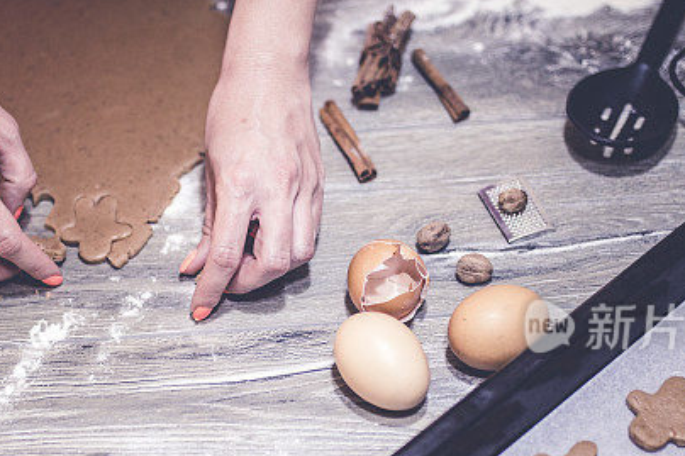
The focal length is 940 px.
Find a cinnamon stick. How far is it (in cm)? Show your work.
Position in the image: (382, 58)
Endpoints: (363, 109), (395, 9)
Size in pixels = √((395 − 363)² + (109 − 9)²) = 105 px
Physical size ≈ 6.6 cm
Depth = focal length × physical size ÷ size in pixels = 940 × 6.6 ÷ 105 = 59.1 cm
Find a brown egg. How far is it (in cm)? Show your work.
Position in the image: (382, 361)
Endpoints: (346, 321), (417, 404)
Size in pixels = √((417 − 346)² + (404 − 321)²) = 109 px
Physical size ≈ 5.6 cm
Depth = focal length × physical size ÷ size in pixels = 940 × 5.6 ÷ 109 = 48.3 cm
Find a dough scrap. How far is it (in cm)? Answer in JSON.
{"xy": [0, 27], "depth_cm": 63.4}
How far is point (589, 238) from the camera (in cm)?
54.5
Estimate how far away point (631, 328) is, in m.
0.482
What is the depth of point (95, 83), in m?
0.609
